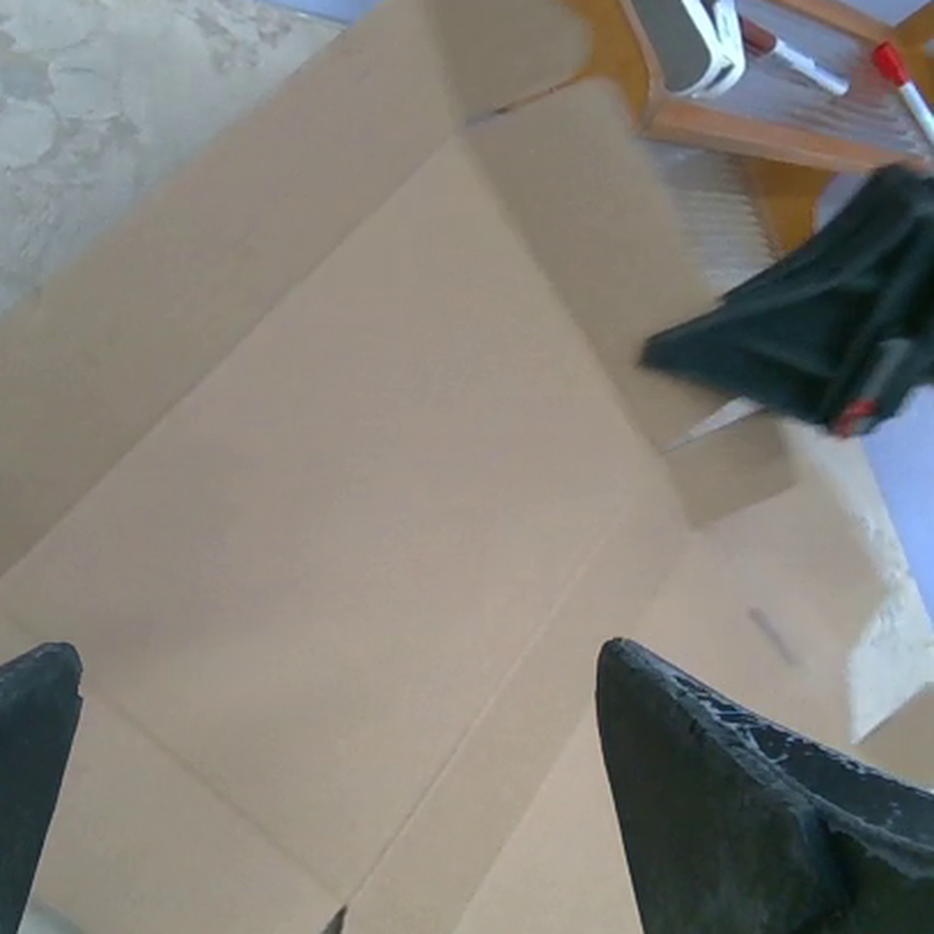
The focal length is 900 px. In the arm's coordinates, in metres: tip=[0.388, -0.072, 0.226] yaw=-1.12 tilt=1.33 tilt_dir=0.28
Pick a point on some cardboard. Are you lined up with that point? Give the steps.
Cardboard: at (310, 455)
Where the gripper would land if lowered vertically: (13, 801)
Gap right in the image: about 0.072 m
Gap up in the image: about 0.123 m
Image right, in the arm's axes = (cos(yaw), sin(yaw)) = (cos(-1.12), sin(-1.12)) = (0.436, -0.900)
Image up, in the arm's axes = (-sin(yaw), cos(yaw)) = (0.900, 0.436)
Move = gap right * image right + gap up * image up = 0.072 * (0.436, -0.900) + 0.123 * (0.900, 0.436) = (0.142, -0.011) m
Target = tip + move = (0.388, -0.072) + (0.142, -0.011) = (0.530, -0.083) m
Distance to move = sqrt(0.142^2 + (-0.011)^2) = 0.142 m
Lined up (within 0.02 m)? 0.142 >= 0.02, so no
